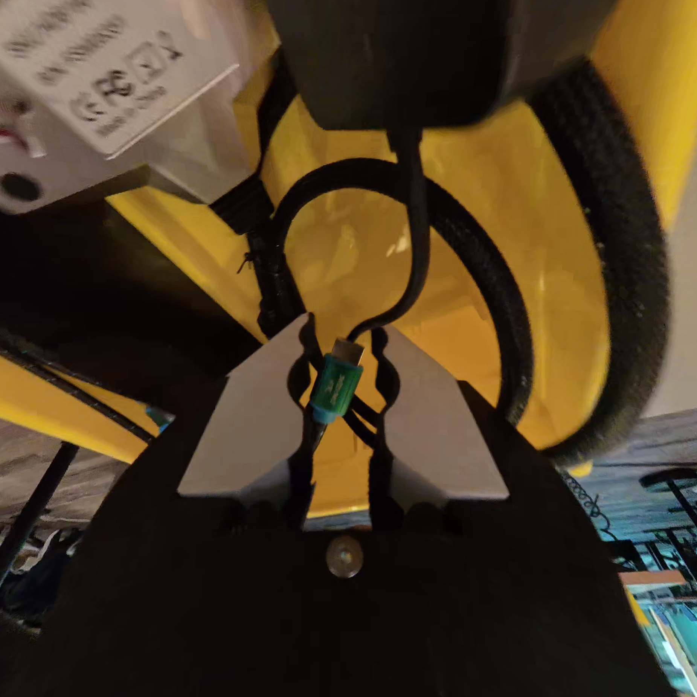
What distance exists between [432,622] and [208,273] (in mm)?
173

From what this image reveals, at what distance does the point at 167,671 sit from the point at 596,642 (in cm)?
5.7

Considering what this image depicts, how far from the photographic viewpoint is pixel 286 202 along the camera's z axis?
0.12 meters

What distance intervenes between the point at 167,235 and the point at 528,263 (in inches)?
6.22

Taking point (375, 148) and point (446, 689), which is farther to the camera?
point (375, 148)

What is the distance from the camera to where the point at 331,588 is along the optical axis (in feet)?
0.15

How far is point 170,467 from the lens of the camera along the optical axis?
0.07m

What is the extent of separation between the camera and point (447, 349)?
0.18 m

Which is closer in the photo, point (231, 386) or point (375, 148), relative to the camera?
point (231, 386)

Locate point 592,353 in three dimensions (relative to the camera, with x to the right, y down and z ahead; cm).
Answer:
(5.3, 0.1, 6.7)

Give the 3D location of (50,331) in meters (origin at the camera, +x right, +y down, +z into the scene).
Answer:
(-0.100, -0.006, 0.100)

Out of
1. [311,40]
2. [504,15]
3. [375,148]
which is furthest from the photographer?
[375,148]

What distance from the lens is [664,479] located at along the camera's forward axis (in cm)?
247.2

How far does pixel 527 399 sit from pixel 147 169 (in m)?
0.12

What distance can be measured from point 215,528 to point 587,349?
8.6cm

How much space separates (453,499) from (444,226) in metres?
0.06

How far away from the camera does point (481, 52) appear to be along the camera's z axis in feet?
0.11

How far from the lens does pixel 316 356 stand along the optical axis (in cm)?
14.5

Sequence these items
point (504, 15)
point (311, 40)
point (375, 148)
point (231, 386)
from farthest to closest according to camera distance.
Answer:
point (375, 148) > point (231, 386) > point (311, 40) > point (504, 15)

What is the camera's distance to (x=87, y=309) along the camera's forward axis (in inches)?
4.58

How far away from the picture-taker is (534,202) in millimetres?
68

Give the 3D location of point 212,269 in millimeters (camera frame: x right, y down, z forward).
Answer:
(-75, -44, 165)

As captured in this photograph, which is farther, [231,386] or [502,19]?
[231,386]
